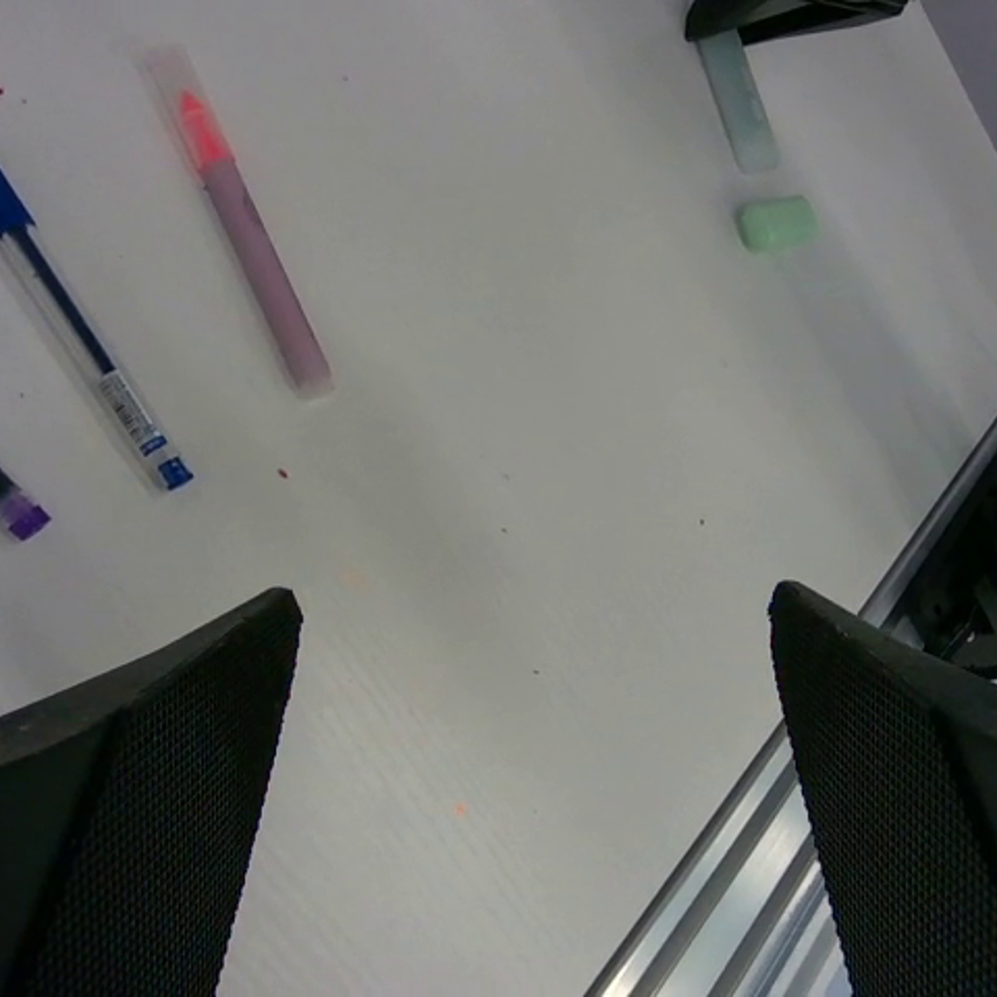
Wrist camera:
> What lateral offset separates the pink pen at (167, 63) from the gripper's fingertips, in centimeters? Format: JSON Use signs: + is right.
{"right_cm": -11.9}
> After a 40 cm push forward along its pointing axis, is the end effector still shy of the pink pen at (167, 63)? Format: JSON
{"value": false}
